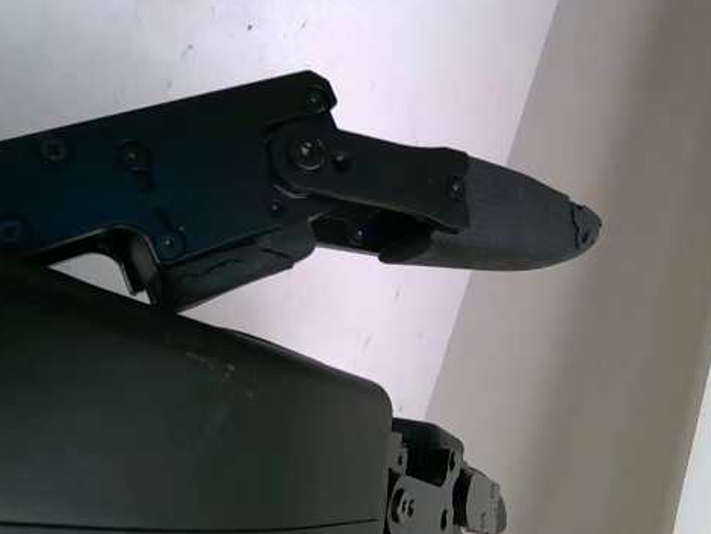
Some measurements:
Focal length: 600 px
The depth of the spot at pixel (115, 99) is 0.208 m.
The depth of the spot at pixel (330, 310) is 0.380 m.
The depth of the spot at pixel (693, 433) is 0.552 m.
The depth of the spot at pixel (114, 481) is 0.062 m.
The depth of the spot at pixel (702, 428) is 0.544 m.
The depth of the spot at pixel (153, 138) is 0.075 m.
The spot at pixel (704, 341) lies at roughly 0.599 m from the camera.
